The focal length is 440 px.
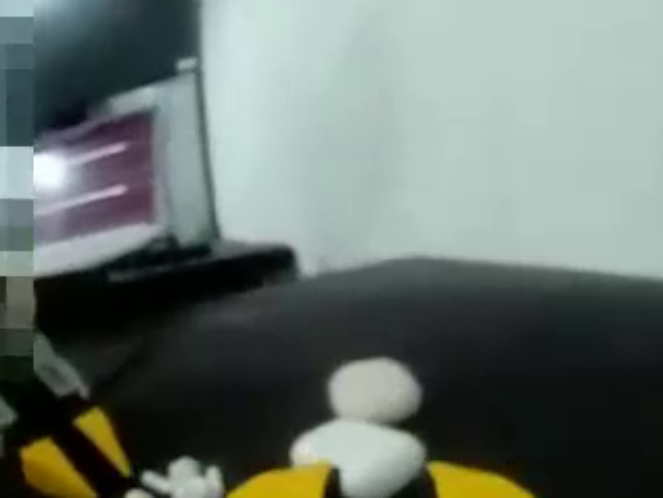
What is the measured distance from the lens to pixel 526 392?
0.764 ft

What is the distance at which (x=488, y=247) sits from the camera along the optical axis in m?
0.671

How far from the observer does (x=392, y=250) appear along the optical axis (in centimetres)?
90.7

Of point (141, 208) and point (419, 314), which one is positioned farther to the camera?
point (141, 208)

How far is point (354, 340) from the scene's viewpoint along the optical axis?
39.0 centimetres

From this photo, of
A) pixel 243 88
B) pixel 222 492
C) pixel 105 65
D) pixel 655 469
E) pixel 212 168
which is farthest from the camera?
pixel 212 168

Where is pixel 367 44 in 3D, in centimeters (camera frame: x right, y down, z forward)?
(6.5, -41.9, 84.3)

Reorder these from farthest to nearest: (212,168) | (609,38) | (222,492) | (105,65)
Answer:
(212,168) → (105,65) → (609,38) → (222,492)

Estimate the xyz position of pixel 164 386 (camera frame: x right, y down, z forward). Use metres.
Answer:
(-0.140, 0.110, 0.335)

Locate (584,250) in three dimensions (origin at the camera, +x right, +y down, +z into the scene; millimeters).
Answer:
(328, -1, 512)

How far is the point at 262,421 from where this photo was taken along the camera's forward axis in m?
0.255

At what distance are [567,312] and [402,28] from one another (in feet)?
1.993

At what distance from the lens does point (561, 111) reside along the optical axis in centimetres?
50.0

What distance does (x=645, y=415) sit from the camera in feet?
0.563

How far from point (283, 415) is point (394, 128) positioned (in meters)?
0.670

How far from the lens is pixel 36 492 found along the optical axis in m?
0.174

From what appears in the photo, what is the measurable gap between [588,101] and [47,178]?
91.2 centimetres

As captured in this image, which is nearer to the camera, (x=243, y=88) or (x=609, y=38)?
(x=609, y=38)

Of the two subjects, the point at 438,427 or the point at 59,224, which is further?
the point at 59,224

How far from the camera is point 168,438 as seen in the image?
244 mm

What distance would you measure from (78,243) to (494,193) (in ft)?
2.258

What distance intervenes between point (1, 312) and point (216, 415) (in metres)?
0.158

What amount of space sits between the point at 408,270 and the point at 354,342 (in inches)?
12.82
